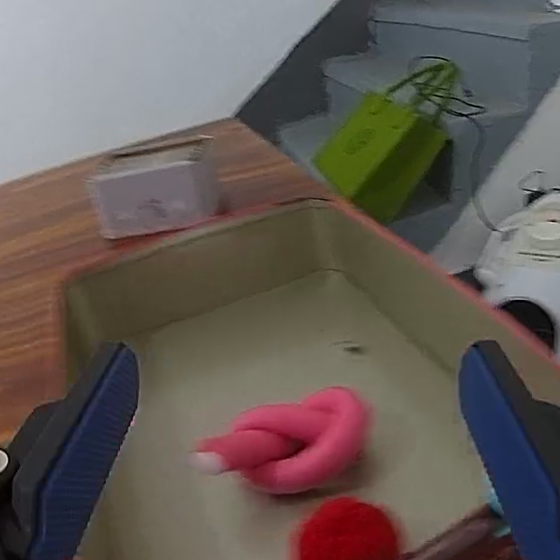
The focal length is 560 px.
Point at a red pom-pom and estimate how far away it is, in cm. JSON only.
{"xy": [347, 544], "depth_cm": 14.8}
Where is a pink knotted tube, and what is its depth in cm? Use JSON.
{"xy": [295, 443], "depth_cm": 21.8}
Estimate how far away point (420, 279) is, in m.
0.271
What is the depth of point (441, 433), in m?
0.227
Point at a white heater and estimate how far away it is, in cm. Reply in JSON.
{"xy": [544, 262], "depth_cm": 49.4}
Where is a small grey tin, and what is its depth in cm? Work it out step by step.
Pixel: (155, 203)
Edges: (91, 199), (217, 179)
Apparent size = √((217 - 91)² + (199 - 179)²) = 128 px
Physical size ≈ 11.6 cm
Depth = focal length · physical size / apparent size = 560 · 11.6 / 128 = 50.8 cm
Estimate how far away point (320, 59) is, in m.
1.989
